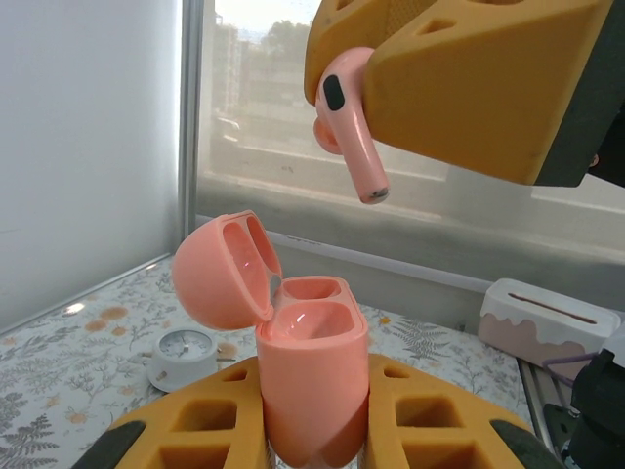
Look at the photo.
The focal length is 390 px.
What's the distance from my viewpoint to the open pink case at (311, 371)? 6.3 centimetres
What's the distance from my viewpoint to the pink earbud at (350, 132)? 7.3 centimetres
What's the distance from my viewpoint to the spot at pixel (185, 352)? 49.2 centimetres
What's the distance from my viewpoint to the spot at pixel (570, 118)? 7.2 centimetres
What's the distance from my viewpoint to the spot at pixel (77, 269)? 69.9 centimetres
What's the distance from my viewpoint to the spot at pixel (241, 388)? 7.4 centimetres
